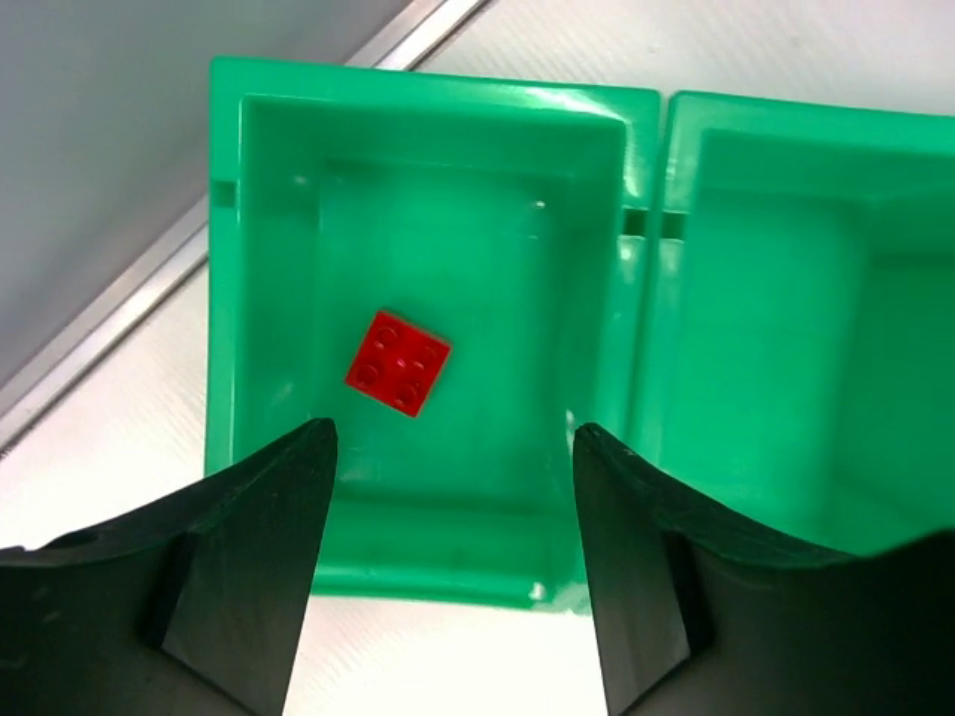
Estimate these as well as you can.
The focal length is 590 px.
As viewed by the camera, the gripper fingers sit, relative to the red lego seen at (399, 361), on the right.
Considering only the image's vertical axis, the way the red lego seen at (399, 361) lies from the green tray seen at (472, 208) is down.
